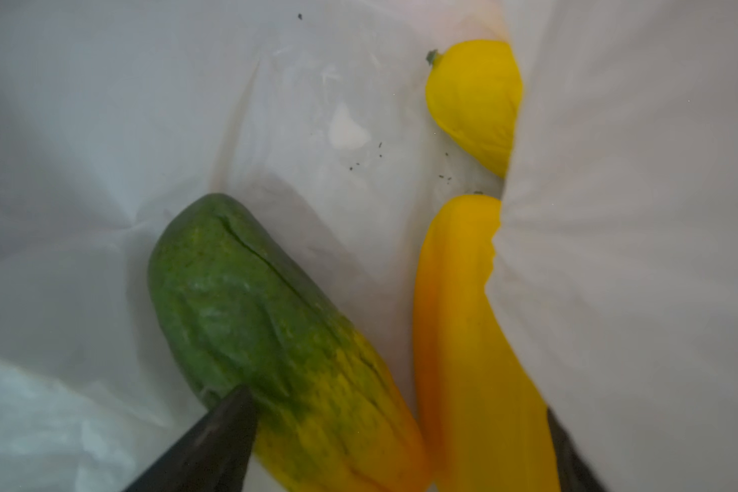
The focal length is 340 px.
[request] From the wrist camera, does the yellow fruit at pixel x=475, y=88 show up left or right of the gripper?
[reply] That's right.
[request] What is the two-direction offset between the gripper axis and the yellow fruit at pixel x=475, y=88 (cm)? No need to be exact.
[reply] You'd move 3 centimetres to the right and 7 centimetres up.
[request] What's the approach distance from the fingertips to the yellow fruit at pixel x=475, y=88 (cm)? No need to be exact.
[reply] That'd be 9 centimetres.
